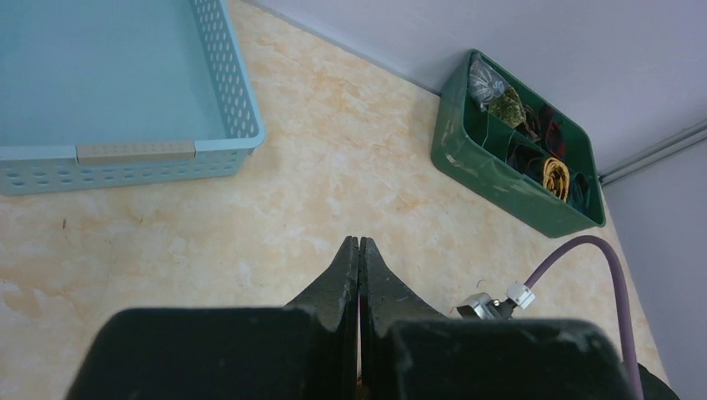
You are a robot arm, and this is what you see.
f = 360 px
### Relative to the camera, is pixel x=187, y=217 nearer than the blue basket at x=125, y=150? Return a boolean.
false

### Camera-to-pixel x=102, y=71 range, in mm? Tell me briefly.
Pixel x=102, y=71 appears at a camera distance of 374 mm.

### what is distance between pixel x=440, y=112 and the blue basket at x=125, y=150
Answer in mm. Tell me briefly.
The direct distance between pixel x=440, y=112 and the blue basket at x=125, y=150 works out to 480 mm.

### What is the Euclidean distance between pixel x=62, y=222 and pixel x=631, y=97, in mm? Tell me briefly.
Pixel x=631, y=97 lies at a distance from pixel x=62, y=222 of about 884 mm.

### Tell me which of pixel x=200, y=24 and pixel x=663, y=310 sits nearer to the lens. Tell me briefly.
Between pixel x=200, y=24 and pixel x=663, y=310, the lens is nearest to pixel x=200, y=24.

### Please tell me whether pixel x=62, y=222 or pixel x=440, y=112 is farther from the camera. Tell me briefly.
Of pixel x=62, y=222 and pixel x=440, y=112, the one with the larger depth is pixel x=440, y=112.

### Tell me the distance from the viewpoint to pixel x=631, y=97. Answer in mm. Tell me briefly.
Relative to the camera, pixel x=631, y=97 sits at a depth of 679 mm.

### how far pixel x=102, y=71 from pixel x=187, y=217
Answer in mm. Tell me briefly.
As the crow flies, pixel x=102, y=71 to pixel x=187, y=217 is 185 mm.

